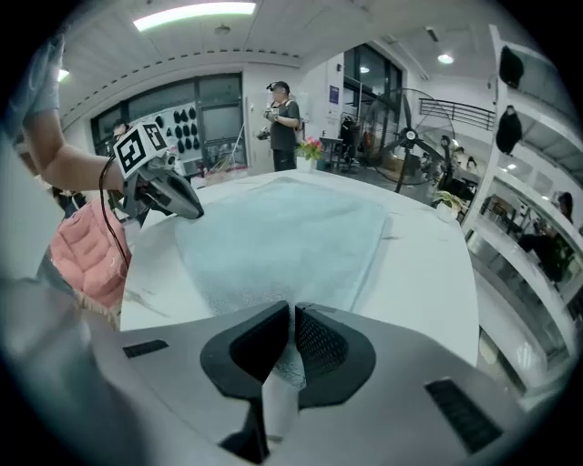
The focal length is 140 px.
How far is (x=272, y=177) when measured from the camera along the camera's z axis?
0.512 metres

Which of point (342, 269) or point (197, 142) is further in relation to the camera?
point (197, 142)

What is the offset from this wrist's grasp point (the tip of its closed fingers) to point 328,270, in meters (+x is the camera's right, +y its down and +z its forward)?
(0.046, -0.015, 0.037)

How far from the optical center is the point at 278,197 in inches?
11.80

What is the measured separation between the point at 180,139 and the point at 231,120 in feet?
3.780

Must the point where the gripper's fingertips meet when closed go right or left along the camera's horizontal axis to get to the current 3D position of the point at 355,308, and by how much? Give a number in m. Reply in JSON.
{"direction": "right", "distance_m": 0.070}

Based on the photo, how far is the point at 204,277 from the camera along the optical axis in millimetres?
141

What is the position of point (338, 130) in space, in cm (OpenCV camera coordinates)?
(119.9, -275.8, 297.8)

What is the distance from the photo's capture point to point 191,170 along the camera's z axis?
8.072ft

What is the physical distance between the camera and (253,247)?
17.0 cm

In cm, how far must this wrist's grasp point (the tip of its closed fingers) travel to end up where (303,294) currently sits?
2.9

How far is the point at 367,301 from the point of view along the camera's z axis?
11.9cm

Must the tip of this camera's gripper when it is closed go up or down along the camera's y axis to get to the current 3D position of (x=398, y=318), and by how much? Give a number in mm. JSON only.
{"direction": "down", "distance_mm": 23}

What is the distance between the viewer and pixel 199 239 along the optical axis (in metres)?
0.188

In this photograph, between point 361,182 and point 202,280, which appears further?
point 361,182

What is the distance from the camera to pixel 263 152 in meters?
2.350

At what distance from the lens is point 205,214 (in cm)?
25.2

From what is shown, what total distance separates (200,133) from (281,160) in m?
2.199

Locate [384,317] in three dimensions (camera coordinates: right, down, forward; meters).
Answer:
(0.084, 0.074, 0.101)

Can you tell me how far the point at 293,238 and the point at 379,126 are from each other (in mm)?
5955

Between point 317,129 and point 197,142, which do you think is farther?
point 317,129

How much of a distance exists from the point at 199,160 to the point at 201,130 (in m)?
0.646

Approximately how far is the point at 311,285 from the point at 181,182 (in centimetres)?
30.1

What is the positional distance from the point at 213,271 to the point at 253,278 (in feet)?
0.168

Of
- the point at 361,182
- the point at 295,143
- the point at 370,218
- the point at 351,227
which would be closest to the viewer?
the point at 351,227

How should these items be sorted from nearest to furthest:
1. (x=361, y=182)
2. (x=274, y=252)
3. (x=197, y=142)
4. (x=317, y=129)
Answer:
(x=274, y=252)
(x=361, y=182)
(x=197, y=142)
(x=317, y=129)

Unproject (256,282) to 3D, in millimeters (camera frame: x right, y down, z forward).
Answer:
(-37, 48, 136)
